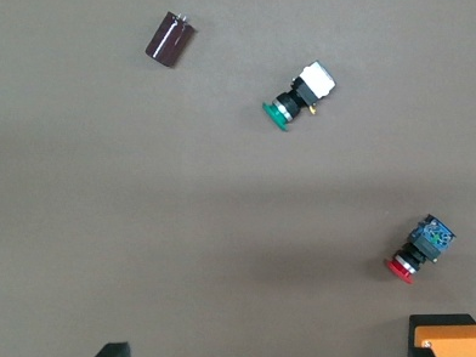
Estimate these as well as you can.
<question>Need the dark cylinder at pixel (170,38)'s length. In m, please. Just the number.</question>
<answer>0.054</answer>
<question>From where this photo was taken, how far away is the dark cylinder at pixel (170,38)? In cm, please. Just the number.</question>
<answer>49.5</answer>
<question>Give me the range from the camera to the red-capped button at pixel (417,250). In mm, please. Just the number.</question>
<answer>542</answer>
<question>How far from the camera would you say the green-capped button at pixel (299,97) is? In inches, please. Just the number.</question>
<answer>20.0</answer>
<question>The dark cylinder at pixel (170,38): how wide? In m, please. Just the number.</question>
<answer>0.034</answer>
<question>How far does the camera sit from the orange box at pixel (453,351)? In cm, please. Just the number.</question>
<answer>51.4</answer>
